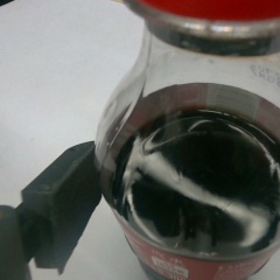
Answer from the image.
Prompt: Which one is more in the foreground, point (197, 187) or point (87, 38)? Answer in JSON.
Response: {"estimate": "point (197, 187)"}

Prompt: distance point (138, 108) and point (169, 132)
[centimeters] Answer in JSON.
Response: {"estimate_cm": 1}

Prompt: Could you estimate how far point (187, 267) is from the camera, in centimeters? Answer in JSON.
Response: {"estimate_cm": 7}

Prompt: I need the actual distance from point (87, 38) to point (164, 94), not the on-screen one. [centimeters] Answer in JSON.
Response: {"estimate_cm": 29}

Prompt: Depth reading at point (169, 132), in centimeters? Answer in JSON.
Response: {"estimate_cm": 6}

